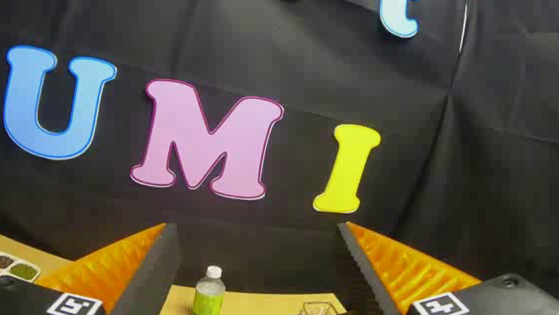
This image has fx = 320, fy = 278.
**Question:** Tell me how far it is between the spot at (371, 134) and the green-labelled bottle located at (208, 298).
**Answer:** ~67.8 cm

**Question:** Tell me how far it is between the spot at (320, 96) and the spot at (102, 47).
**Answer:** ~61.9 cm

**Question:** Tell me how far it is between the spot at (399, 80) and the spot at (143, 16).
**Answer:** ~79.3 cm

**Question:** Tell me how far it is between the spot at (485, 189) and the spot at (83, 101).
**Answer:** ~117.9 cm

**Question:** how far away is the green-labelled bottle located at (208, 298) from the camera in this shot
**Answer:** Somewhere near 59.7 cm.

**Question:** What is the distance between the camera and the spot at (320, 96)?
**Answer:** Approximately 88.4 cm.

